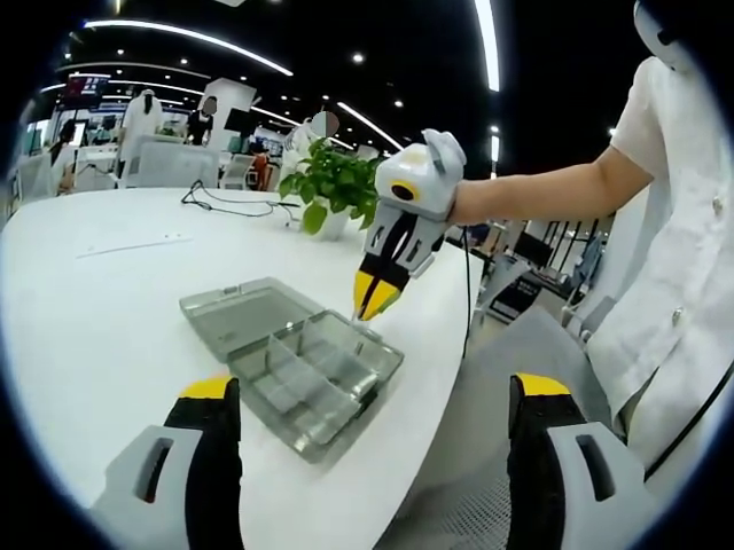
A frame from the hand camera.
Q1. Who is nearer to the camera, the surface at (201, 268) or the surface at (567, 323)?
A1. The surface at (201, 268).

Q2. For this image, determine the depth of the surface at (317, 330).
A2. About 29.5 centimeters.

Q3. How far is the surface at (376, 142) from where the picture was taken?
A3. About 513.7 centimeters.

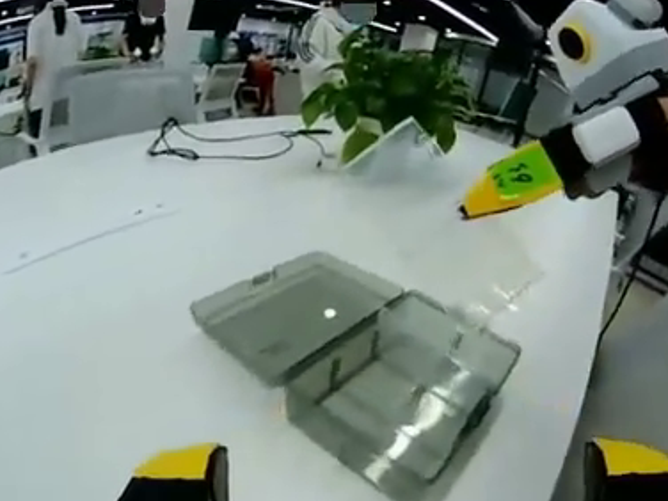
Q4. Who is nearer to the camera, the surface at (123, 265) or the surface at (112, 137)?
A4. The surface at (123, 265).

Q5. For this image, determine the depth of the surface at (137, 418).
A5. About 22.7 centimeters.

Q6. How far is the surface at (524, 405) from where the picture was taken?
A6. About 27.3 centimeters.

